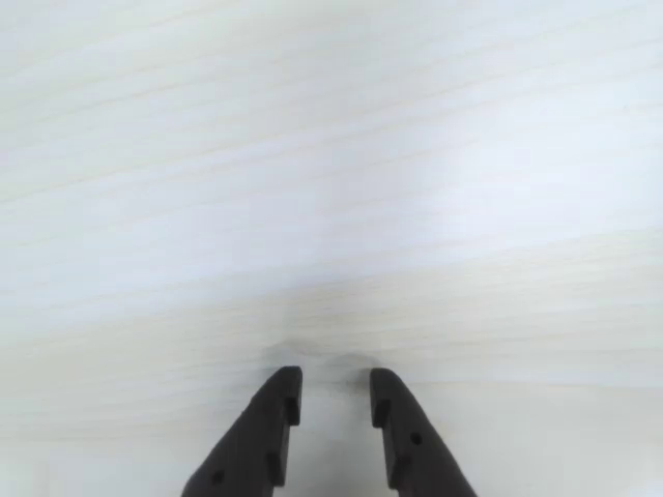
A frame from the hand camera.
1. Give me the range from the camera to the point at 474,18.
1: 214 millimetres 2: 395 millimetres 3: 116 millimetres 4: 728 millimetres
3
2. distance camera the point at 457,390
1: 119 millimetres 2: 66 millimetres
1
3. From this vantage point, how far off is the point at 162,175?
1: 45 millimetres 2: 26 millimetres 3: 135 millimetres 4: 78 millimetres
3
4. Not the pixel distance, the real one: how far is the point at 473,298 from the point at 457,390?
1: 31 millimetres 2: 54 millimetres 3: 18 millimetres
1
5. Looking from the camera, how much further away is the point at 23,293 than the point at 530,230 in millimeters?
30 millimetres
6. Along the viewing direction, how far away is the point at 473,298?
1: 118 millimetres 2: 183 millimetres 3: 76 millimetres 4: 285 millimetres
1
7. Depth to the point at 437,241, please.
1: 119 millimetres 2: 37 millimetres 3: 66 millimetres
1
